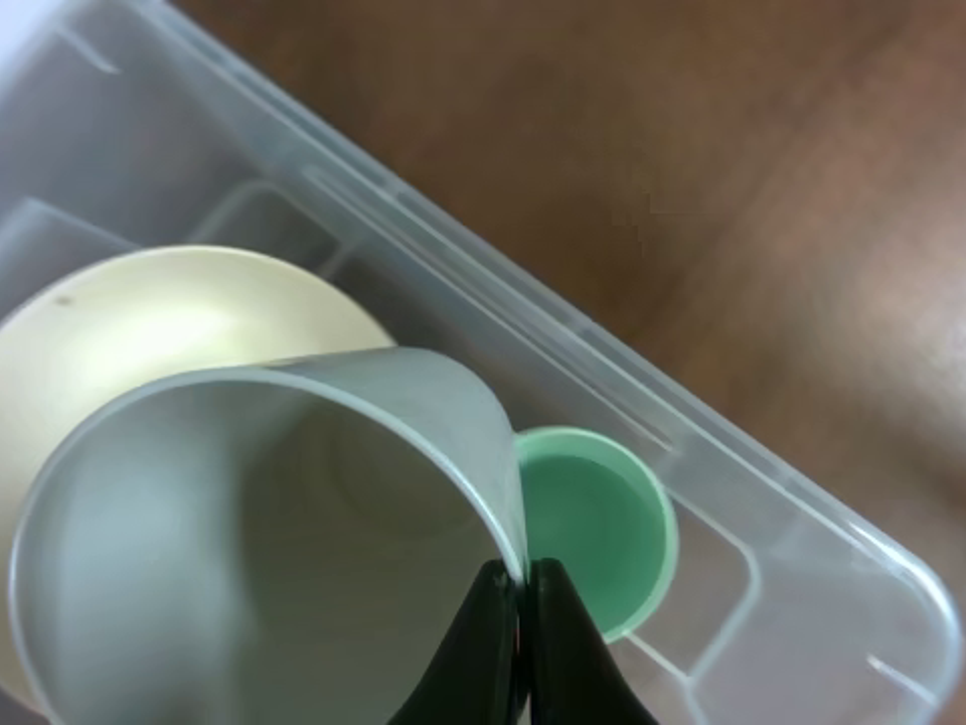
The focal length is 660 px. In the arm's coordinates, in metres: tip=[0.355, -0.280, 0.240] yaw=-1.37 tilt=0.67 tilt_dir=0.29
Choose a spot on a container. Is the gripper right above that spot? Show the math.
Container: at (131, 137)
Going straight down, the gripper lands at: (556, 538)
Gap right in the image ≈ -0.191 m
Gap up in the image ≈ 0.174 m
Image right, in the arm's axes = (cos(yaw), sin(yaw)) = (cos(-1.37), sin(-1.37)) = (0.199, -0.980)
Image up, in the arm's axes = (-sin(yaw), cos(yaw)) = (0.980, 0.199)
Move = gap right × image right + gap up × image up = -0.191 × (0.199, -0.980) + 0.174 × (0.980, 0.199) = (0.133, 0.222) m
New position = tip + move = (0.355, -0.280) + (0.133, 0.222) = (0.488, -0.058) m
Length of the move = √(0.133² + 0.222²) = 0.259 m
Lined up (within 0.02 m)? 0.259 ≥ 0.02, so no
